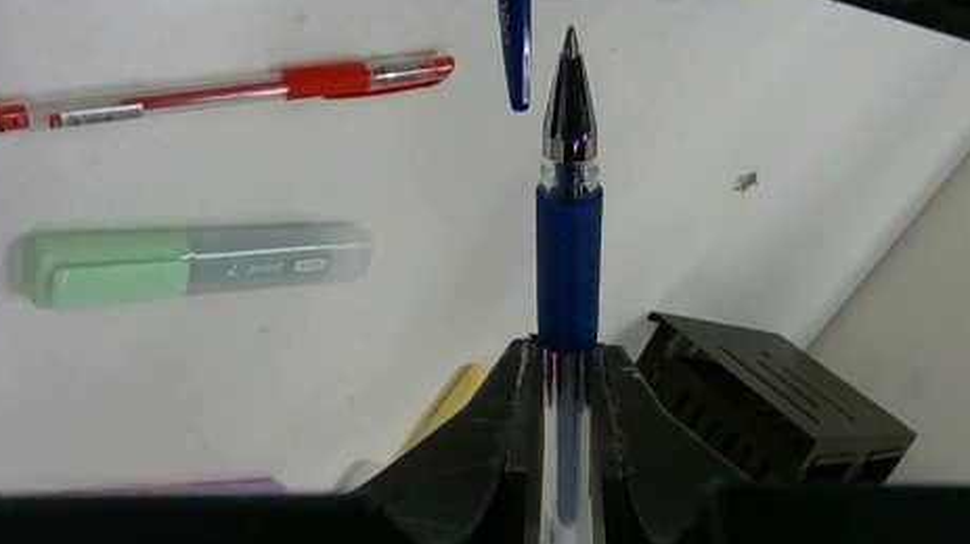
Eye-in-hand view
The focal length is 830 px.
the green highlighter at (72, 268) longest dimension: 12 centimetres
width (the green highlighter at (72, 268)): 2 centimetres
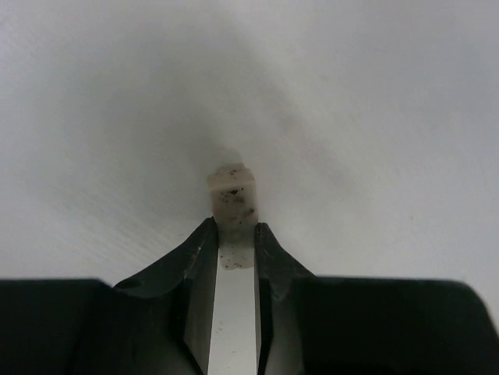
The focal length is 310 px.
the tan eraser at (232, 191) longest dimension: 5 centimetres
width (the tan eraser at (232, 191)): 2 centimetres
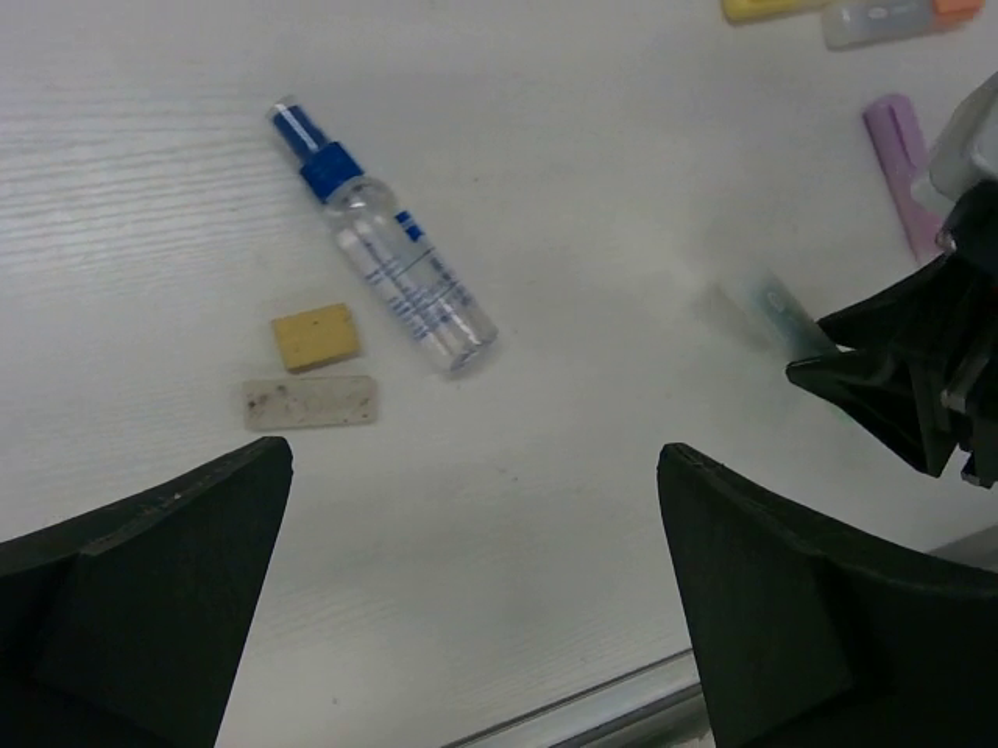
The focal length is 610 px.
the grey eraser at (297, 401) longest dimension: 6 centimetres
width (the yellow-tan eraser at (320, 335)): 3 centimetres
